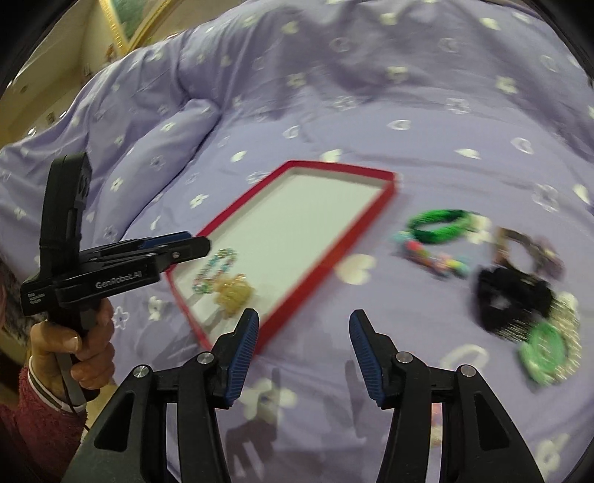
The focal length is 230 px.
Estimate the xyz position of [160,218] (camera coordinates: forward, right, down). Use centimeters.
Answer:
(47.0, -33.9, -8.8)

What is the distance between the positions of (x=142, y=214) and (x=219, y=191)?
297 millimetres

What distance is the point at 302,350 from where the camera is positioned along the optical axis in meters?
0.179

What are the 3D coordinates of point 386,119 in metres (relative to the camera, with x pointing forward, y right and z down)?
(0.361, 0.162, -0.259)

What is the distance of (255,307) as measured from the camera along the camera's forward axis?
0.230 m

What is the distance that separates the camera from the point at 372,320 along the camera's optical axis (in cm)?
17.9

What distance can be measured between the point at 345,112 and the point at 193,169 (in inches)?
17.22

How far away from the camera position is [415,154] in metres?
0.296

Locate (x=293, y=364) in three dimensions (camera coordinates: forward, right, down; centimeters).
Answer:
(17.2, -0.6, 8.9)

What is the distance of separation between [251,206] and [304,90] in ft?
1.085

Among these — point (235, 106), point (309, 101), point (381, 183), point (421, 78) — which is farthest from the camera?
point (235, 106)

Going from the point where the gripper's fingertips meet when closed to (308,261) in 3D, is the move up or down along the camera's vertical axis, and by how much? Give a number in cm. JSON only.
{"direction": "up", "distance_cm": 3.0}

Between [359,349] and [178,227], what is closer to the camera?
[359,349]

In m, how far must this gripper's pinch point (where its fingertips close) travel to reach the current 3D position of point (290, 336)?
0.073

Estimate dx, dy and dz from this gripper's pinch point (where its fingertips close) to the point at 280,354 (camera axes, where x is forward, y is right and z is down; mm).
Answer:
(54, -19, 49)

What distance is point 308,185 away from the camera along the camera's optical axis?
0.356 metres

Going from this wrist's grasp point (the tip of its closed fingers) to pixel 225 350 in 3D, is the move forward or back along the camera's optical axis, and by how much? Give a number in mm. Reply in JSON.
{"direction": "back", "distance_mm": 46}

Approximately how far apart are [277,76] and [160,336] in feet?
1.987

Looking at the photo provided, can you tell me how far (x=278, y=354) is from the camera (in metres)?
0.183

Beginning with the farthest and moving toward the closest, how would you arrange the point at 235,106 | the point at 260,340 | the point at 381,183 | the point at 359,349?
the point at 235,106 → the point at 381,183 → the point at 260,340 → the point at 359,349

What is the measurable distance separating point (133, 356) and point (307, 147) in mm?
487

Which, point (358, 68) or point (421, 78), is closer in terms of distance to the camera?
point (421, 78)

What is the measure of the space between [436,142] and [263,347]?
0.379m

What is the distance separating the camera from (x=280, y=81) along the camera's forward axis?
1.475 ft

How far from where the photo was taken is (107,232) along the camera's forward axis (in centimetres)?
45.7

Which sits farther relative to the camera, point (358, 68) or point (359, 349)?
point (358, 68)

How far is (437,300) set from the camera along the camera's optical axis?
16.9 centimetres
